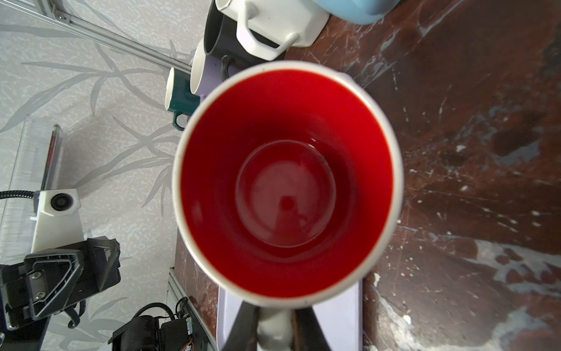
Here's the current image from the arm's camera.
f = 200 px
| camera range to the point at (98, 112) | 0.640 m |
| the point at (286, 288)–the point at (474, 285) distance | 0.131 m |
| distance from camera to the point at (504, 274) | 0.111 m |
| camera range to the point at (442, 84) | 0.142 m |
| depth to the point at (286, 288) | 0.071 m |
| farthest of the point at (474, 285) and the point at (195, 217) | the point at (474, 285) |
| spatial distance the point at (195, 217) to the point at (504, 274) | 0.169 m |
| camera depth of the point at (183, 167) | 0.077 m |
